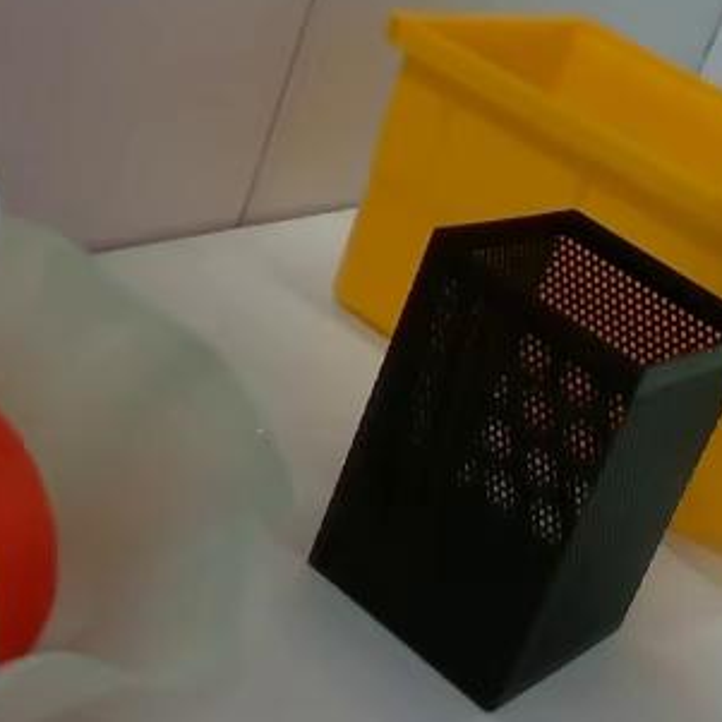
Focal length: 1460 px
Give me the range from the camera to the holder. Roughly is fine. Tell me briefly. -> About 37 cm from the camera.
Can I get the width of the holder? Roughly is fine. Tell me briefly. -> Roughly 10 cm.
